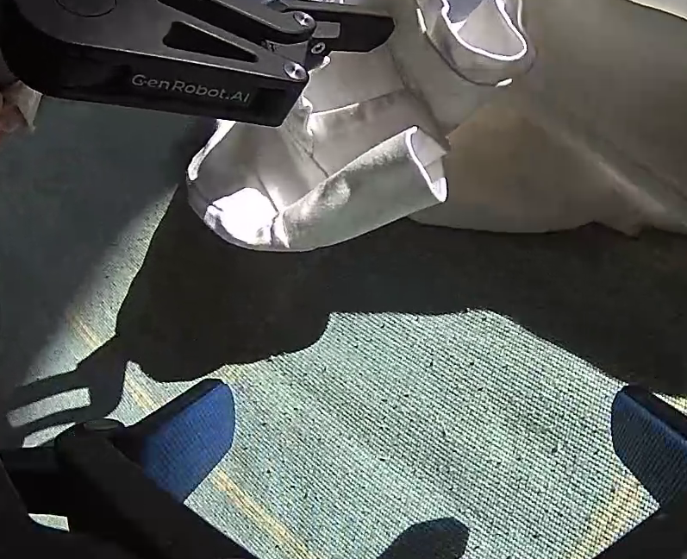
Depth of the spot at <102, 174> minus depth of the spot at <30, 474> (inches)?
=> 12.4
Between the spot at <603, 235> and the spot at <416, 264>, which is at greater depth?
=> spot at <416, 264>
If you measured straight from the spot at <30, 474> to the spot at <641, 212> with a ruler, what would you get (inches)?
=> 7.4
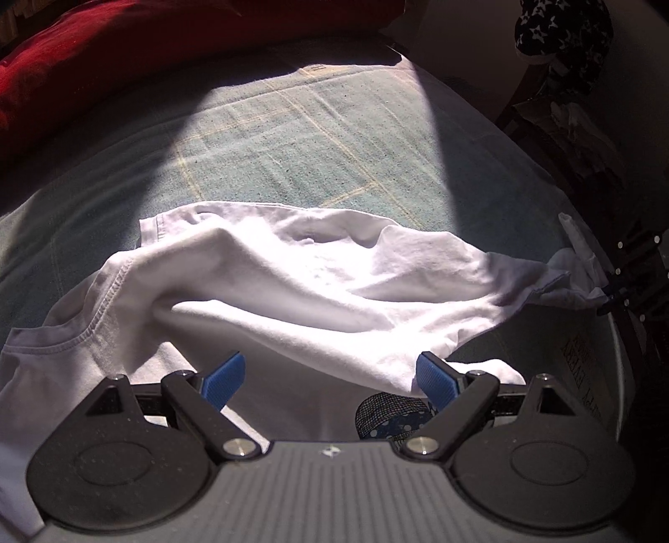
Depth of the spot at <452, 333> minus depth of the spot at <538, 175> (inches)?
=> -7.8
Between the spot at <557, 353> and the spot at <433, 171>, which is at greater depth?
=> spot at <433, 171>
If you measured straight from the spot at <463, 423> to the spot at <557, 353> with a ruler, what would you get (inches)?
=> 10.8
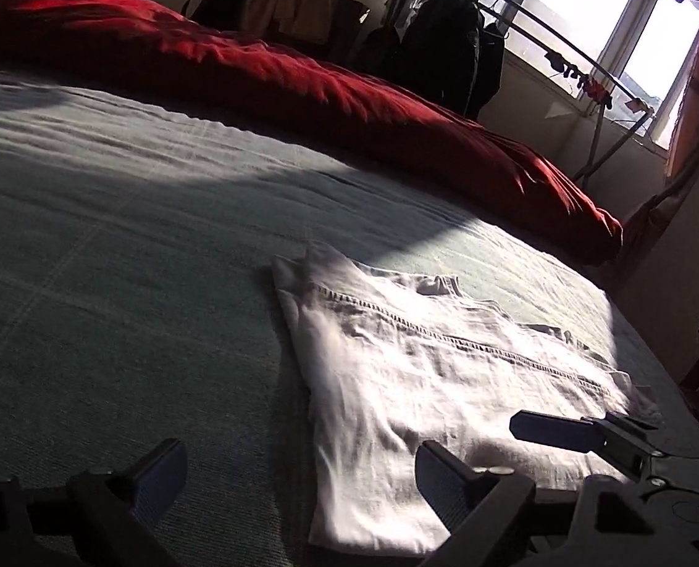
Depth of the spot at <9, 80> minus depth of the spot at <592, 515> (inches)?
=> 16.4
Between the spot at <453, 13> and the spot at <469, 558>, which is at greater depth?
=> spot at <453, 13>
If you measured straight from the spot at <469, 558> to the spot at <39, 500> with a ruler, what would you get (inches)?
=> 3.3
